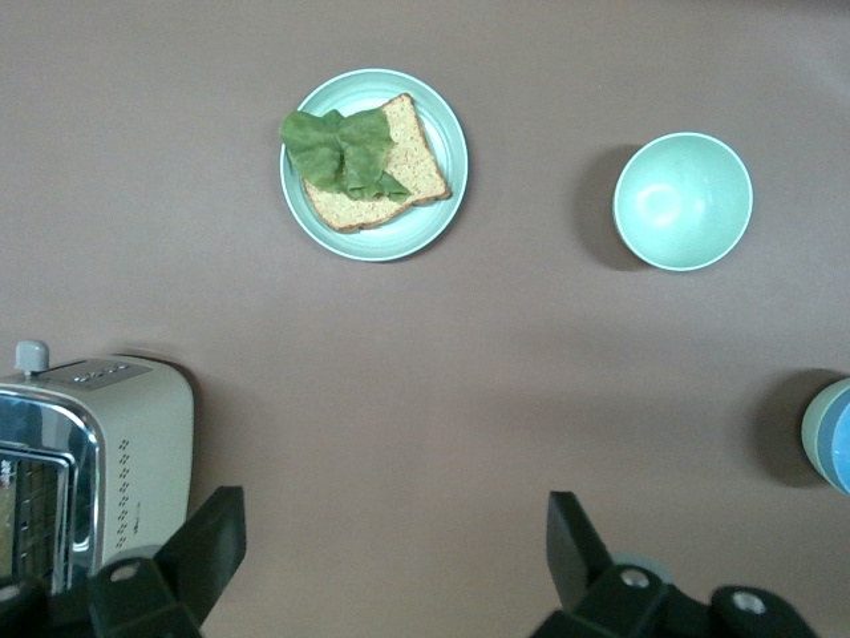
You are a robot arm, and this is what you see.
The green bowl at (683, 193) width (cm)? Roughly 13.3 centimeters
